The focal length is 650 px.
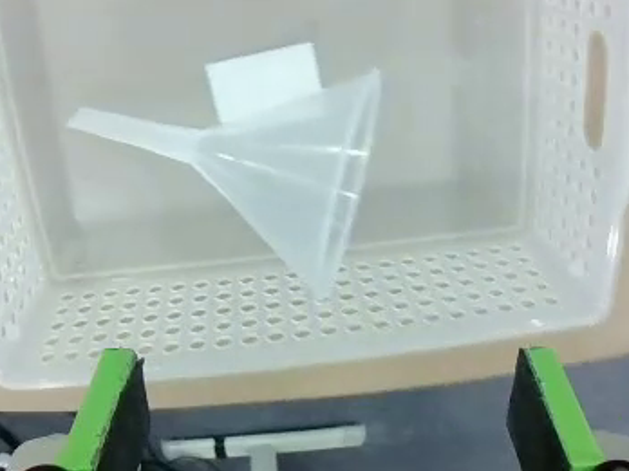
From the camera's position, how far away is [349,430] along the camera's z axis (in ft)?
5.011

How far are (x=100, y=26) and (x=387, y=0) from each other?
133 mm

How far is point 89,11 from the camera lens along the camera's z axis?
0.897ft

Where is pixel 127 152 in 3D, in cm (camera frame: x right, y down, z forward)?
(-9.0, -4.0, 30.5)

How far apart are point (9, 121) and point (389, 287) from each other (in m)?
0.203

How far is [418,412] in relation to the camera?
1.556 meters

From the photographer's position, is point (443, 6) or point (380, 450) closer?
point (443, 6)

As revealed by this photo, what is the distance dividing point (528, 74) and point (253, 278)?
0.567ft

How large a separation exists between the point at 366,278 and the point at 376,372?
0.081 metres

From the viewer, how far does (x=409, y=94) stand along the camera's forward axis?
0.306 m

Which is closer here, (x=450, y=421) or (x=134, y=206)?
(x=134, y=206)

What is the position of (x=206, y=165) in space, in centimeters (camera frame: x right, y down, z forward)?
(-5.2, -3.4, 31.1)

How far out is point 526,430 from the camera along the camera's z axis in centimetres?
12.4

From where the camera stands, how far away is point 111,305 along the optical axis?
1.041 feet

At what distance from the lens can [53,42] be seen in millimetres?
277

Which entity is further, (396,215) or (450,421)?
(450,421)

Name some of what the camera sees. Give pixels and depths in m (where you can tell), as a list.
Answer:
- white perforated basket [572, 82]: 0.277 m
- small white label [266, 82]: 0.296 m
- clear funnel [300, 181]

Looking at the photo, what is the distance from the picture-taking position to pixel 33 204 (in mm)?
312
